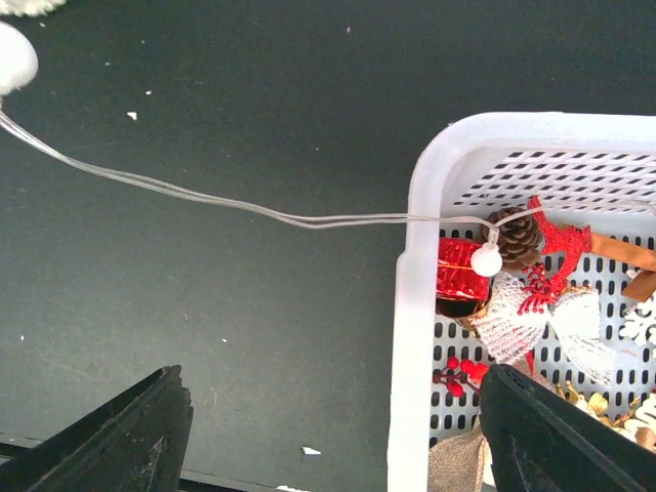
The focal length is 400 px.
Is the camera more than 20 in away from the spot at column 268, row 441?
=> nope
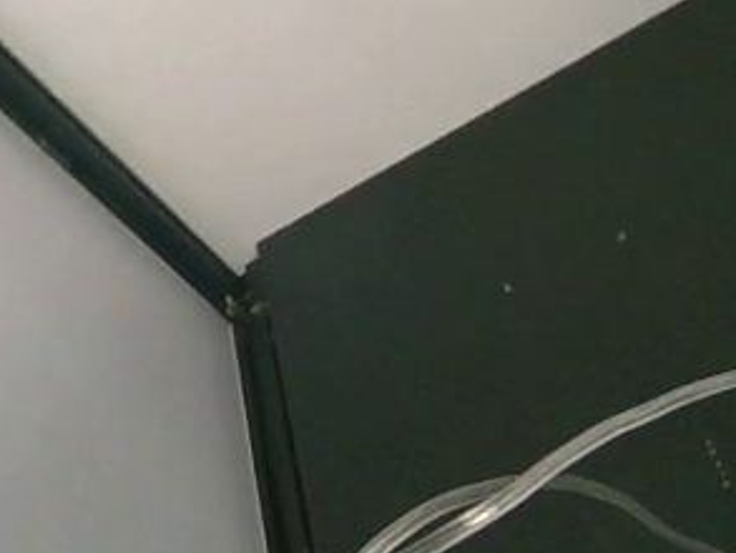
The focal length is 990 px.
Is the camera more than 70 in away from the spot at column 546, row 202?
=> nope
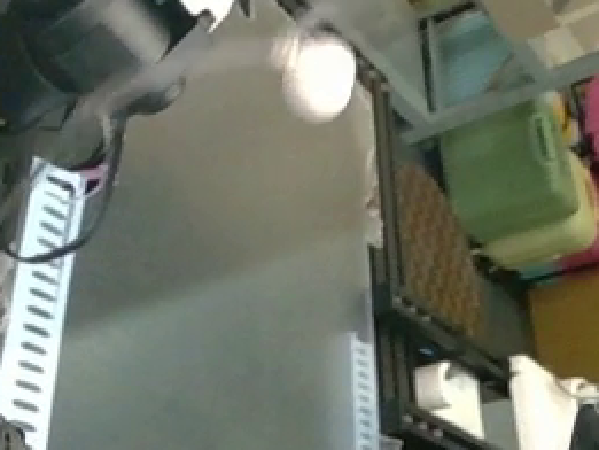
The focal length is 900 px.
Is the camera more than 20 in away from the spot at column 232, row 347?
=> yep
